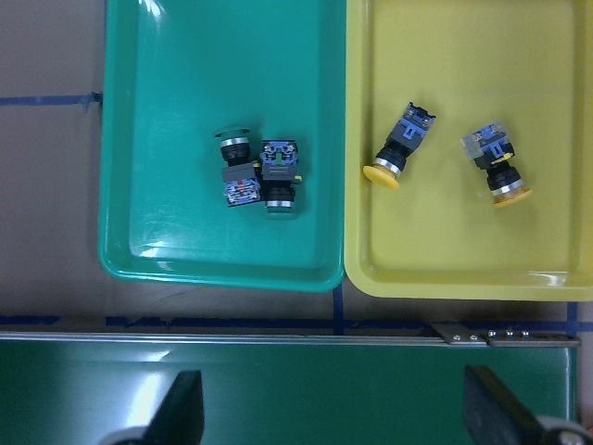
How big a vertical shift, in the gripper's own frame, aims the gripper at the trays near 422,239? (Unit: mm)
up by 10 mm
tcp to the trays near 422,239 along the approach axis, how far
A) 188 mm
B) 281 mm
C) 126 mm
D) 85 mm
B
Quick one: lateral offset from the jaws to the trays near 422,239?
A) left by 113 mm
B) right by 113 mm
B
